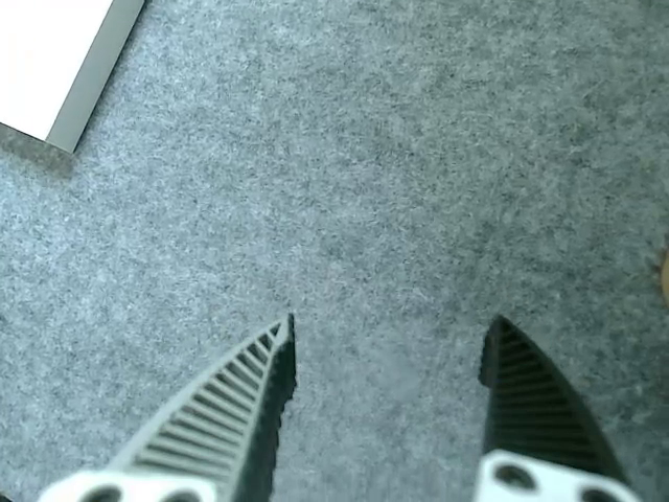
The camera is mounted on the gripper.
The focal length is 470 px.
How far back from the lens is the spot at pixel (498, 342)?
A) 0.025 metres
B) 0.069 metres
C) 0.115 metres
D) 0.042 metres
-> C) 0.115 metres
How far back from the lens is the spot at pixel (333, 256)?
A) 0.163 metres
B) 0.236 metres
-> B) 0.236 metres
How far back from the lens is the spot at pixel (564, 397)?
A) 0.094 metres
B) 0.175 metres
-> A) 0.094 metres
How far back from the lens is the spot at pixel (401, 290)?
A) 0.468 metres
B) 0.228 metres
-> B) 0.228 metres
